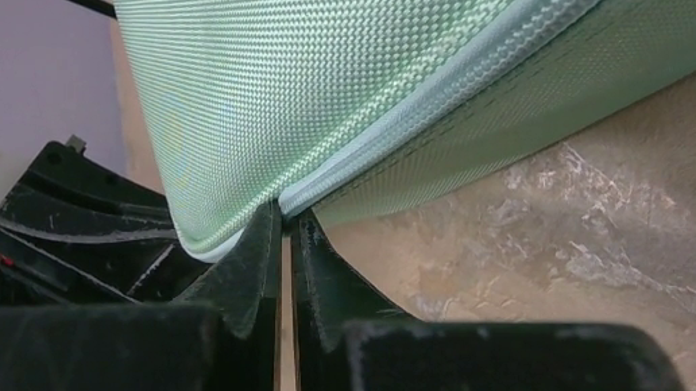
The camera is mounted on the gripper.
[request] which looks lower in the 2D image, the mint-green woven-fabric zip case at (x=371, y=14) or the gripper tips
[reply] The gripper tips
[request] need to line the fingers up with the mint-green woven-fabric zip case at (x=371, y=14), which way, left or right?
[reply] Right
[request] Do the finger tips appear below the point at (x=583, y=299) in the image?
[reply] No
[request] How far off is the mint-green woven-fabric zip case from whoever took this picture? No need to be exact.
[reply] 100 mm
